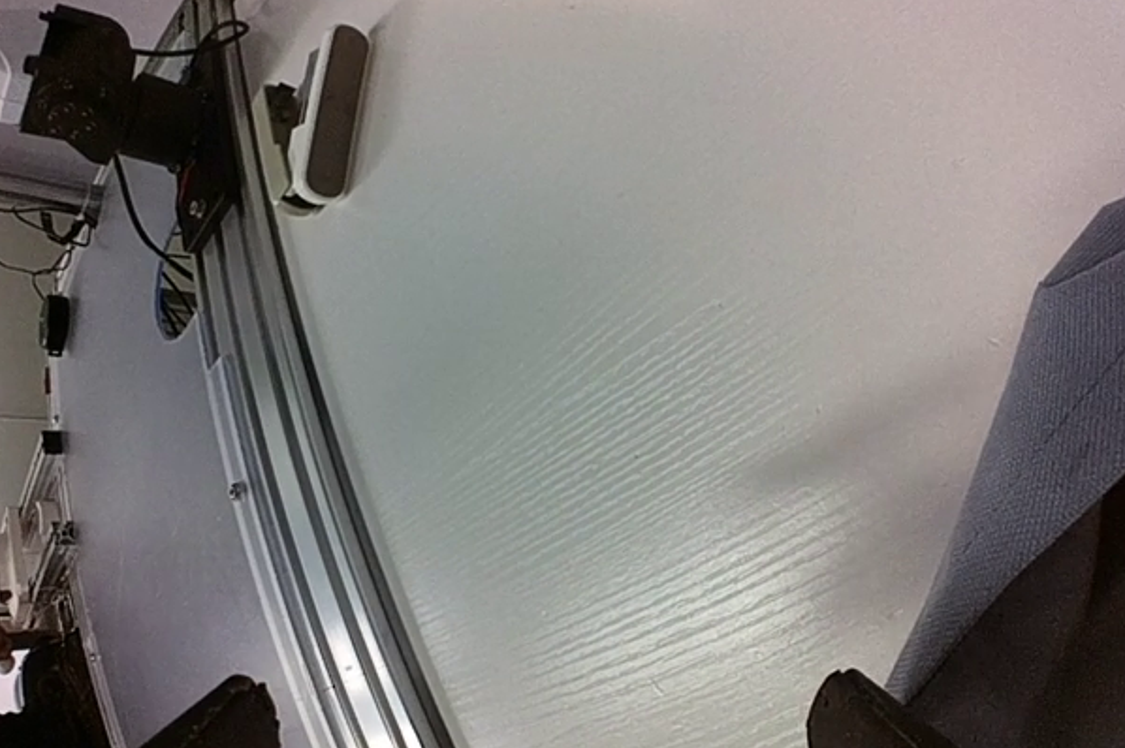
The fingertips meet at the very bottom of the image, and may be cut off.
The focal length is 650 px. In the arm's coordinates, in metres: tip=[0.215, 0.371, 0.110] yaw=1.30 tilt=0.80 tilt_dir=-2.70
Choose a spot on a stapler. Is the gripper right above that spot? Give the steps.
Stapler: at (328, 108)
Going straight down, the gripper lands at: (761, 587)
Error right in the image ~ -0.203 m
Error up in the image ~ 0.223 m
Image right, in the arm's axes = (cos(yaw), sin(yaw)) = (cos(1.30), sin(1.30)) = (0.267, 0.964)
Image up, in the arm's axes = (-sin(yaw), cos(yaw)) = (-0.964, 0.267)
Move = error right * image right + error up * image up = -0.203 * (0.267, 0.964) + 0.223 * (-0.964, 0.267) = (-0.269, -0.136) m
New position = tip + move = (0.215, 0.371) + (-0.269, -0.136) = (-0.054, 0.235) m
Length of the move = sqrt((-0.269)**2 + (-0.136)**2) = 0.301 m
Lined up (within 0.02 m)? 0.301 >= 0.02, so no
